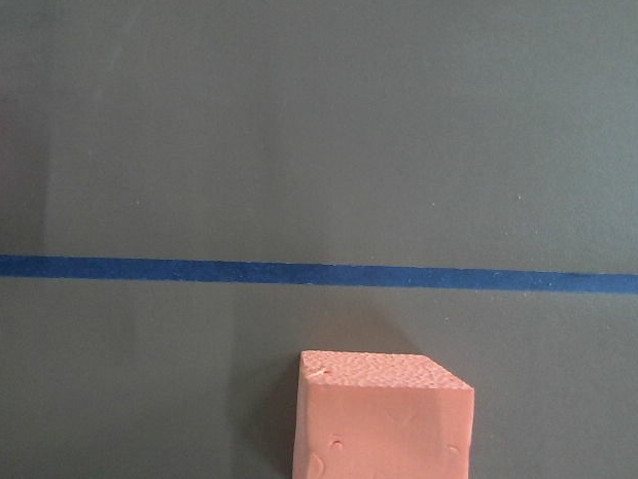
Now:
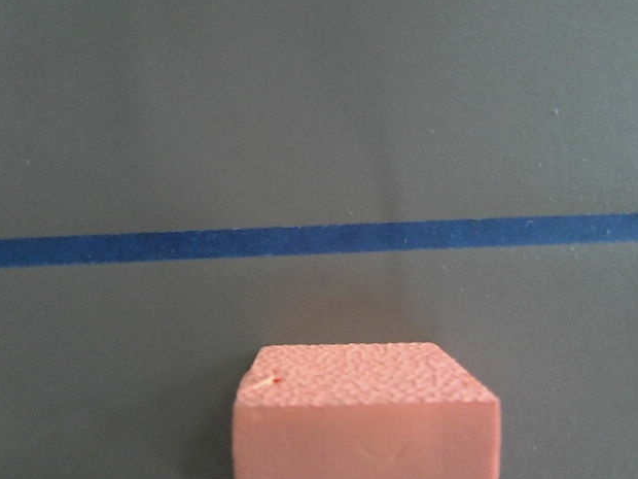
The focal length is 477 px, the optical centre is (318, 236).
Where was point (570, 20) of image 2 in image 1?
[533, 133]
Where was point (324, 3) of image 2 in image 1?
[363, 106]
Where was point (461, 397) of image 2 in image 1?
[450, 386]
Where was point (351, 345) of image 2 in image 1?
[366, 353]
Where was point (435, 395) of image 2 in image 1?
[434, 384]
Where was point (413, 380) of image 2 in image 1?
[417, 376]
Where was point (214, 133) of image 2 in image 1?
[278, 192]
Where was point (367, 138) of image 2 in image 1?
[387, 205]
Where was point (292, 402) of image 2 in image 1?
[345, 383]
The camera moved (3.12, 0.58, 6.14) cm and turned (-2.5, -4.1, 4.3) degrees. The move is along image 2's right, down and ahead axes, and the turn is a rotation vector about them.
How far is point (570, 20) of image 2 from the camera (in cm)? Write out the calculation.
Same point in image 1: (533, 133)
Lens distortion: small
Corrected for the turn = (533, 133) rotated by (2.5, 4.1, -4.3) degrees = (569, 89)
Shift in y = 89 - 20 = 69 px
Pixels from centre = 89 - 236 = -147 px
Depth = (focal length * move down - pixels from centre * move ahead) / shift = (477 * 0.58 - (-147) * 6.14) / 69 = (276.66 - (-902.58)) / 69 = 1179.24 / 69 = 17.1 cm
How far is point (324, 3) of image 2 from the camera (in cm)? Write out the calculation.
Same point in image 1: (363, 106)
Lens distortion: small
Corrected for the turn = (363, 106) rotated by (2.5, 4.1, -4.3) degrees = (388, 78)
Shift in y = 78 - 3 = 75 px
Pixels from centre = 78 - 236 = -158 px
Depth = (focal length * move down - pixels from centre * move ahead) / shift = (477 * 0.58 - (-158) * 6.14) / 75 = (276.66 - (-970.12)) / 75 = 1246.78 / 75 = 16.6 cm
